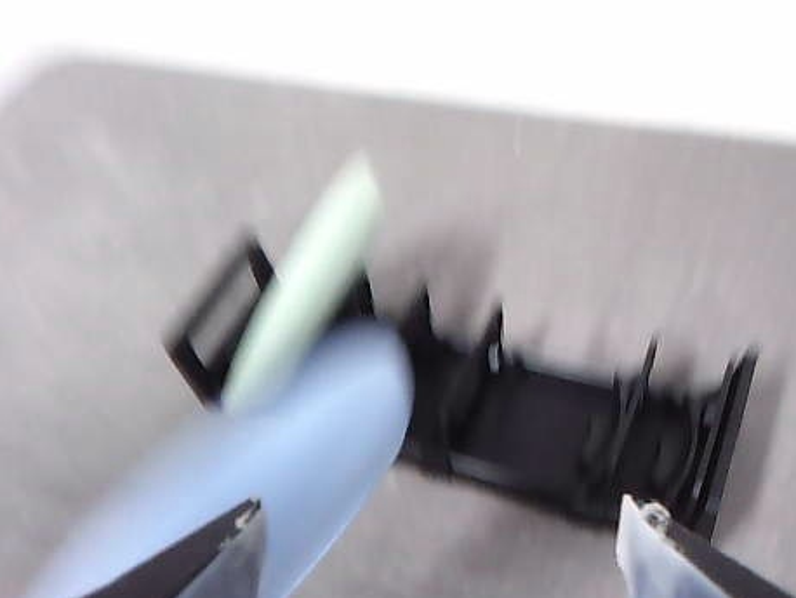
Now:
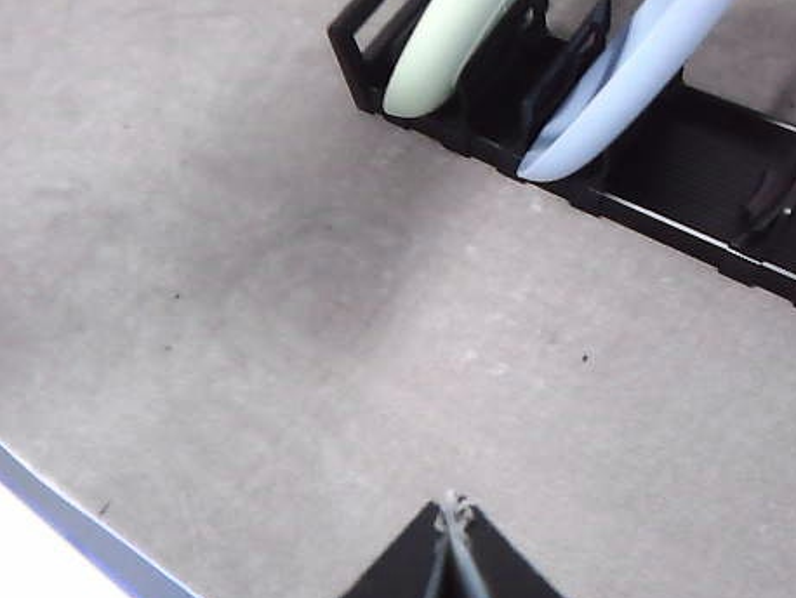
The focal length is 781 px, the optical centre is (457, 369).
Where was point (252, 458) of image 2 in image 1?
out of view
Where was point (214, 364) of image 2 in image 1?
out of view
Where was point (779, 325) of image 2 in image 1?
hidden
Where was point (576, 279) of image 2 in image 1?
[439, 551]
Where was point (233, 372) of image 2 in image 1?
out of view
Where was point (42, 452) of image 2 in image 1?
out of view
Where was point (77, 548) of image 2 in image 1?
out of view
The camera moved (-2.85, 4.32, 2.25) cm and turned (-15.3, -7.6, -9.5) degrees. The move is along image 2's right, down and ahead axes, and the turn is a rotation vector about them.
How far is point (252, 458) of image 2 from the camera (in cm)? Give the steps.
Match in image 1: out of view, so can't triangulate
Depth by eye ≈ 51.7 cm
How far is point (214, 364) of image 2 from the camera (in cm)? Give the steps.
Match in image 1: out of view, so can't triangulate
Depth by eye ≈ 55.0 cm
